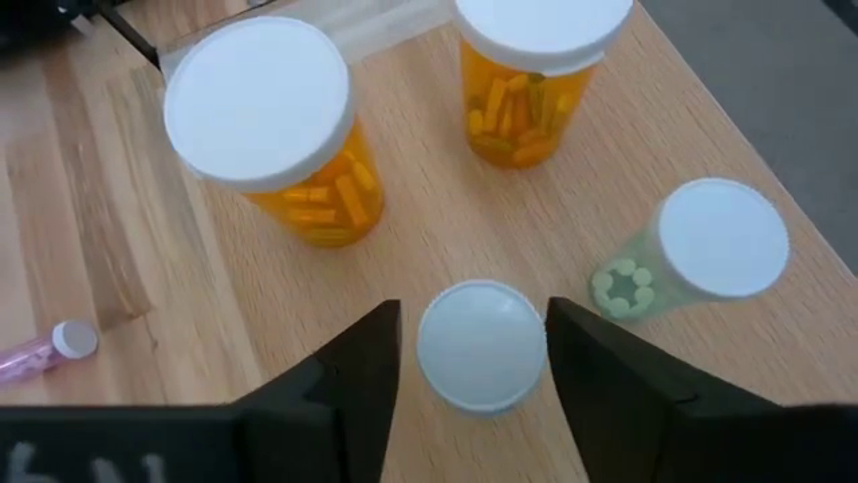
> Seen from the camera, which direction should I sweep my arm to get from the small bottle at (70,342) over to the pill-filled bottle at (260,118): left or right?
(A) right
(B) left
A
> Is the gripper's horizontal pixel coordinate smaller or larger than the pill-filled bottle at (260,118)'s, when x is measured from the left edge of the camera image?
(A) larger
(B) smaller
A
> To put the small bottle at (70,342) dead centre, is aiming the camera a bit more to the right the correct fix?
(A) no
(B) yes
A
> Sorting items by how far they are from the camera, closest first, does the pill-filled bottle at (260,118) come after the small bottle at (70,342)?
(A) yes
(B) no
B
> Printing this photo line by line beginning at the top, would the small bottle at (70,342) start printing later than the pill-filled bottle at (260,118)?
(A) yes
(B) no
A
